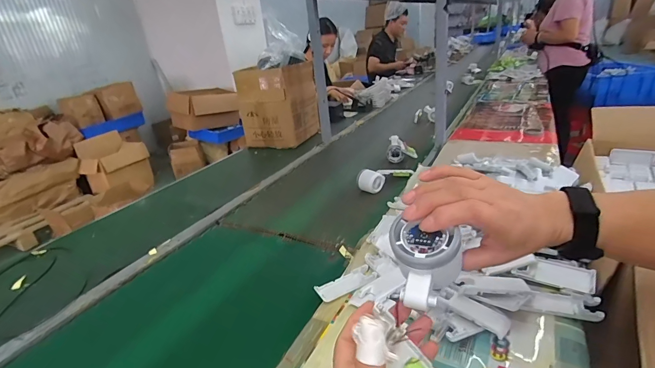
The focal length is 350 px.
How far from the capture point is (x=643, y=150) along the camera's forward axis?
2.722 feet

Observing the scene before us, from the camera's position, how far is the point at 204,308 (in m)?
0.64

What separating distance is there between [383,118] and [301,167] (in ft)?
1.88

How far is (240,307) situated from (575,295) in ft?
1.79

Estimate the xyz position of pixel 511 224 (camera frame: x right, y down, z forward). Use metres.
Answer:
(0.158, 0.035, 0.302)

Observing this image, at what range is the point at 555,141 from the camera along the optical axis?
107.8cm

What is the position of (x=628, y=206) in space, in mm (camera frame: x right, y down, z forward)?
(274, 21, 323)

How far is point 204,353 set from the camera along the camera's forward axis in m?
0.60

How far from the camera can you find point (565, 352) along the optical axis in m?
0.44

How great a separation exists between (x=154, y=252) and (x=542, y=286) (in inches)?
29.49

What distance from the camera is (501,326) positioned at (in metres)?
0.47

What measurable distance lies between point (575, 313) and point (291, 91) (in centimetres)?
108.7

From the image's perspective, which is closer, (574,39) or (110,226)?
(110,226)

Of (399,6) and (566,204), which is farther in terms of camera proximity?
(399,6)

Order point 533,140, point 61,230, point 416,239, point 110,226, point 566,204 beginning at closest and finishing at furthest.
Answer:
point 416,239, point 566,204, point 110,226, point 533,140, point 61,230

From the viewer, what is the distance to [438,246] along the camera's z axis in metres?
0.29

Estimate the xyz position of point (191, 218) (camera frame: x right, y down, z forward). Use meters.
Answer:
(-0.367, 0.092, 0.927)

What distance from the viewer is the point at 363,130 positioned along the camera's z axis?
57.68 inches

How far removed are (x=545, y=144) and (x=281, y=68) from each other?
88.9 centimetres

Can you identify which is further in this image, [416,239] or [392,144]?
[392,144]

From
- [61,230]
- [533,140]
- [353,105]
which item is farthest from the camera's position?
[61,230]

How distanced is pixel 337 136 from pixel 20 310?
108.3 cm

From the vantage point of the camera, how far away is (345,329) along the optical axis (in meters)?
0.30
